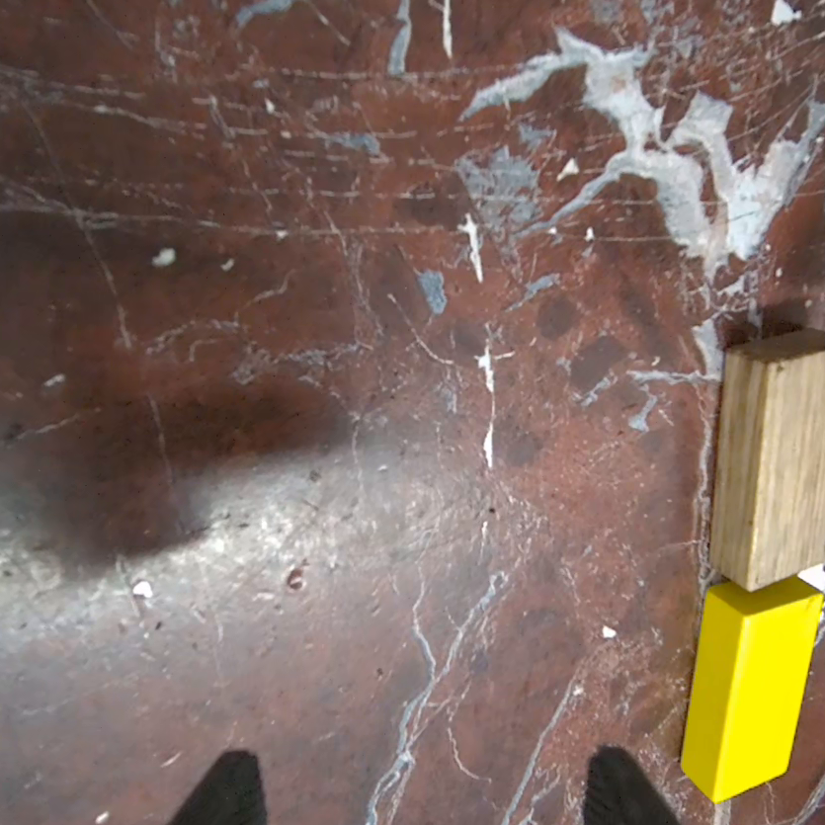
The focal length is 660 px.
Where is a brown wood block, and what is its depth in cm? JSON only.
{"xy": [787, 375], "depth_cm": 15.7}
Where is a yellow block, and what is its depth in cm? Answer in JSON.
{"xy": [761, 626], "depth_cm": 18.0}
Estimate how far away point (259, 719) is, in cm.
14.5
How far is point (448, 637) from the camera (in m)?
0.159
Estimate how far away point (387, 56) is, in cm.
11.7
